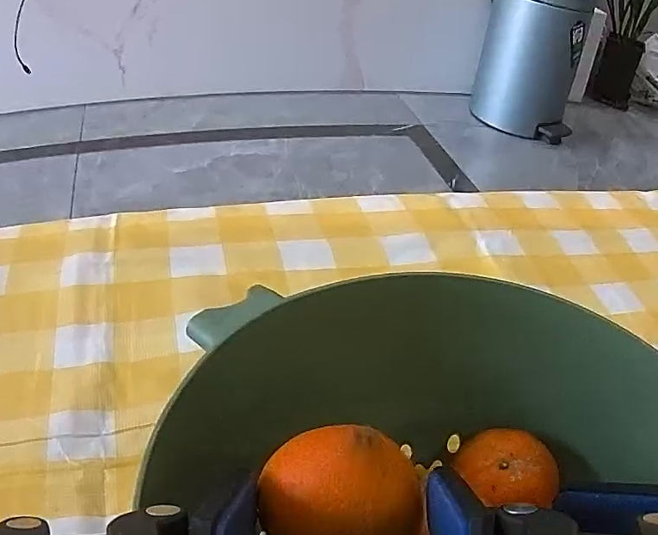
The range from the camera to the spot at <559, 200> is 0.458 m.
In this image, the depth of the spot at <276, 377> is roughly 0.212 m.
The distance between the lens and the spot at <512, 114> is 1.522 m.
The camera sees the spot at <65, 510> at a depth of 0.224 m.
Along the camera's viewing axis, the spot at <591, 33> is 1.649 m out.
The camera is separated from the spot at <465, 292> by 0.234 m.
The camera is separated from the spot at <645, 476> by 0.213 m.
